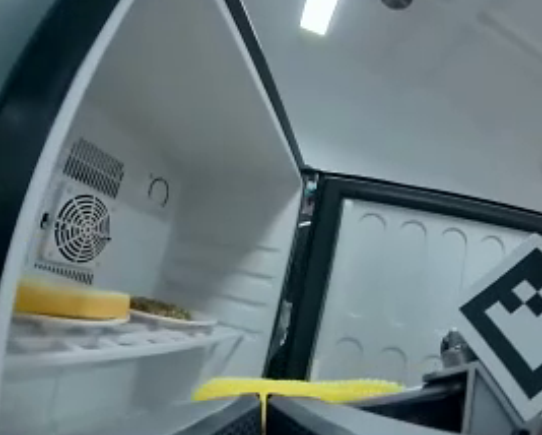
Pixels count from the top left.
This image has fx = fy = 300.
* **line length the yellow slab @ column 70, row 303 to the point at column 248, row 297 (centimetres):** 27.4
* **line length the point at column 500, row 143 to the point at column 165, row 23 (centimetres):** 371.3
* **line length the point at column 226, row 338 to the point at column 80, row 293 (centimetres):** 21.5
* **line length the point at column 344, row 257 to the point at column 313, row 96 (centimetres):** 281.2
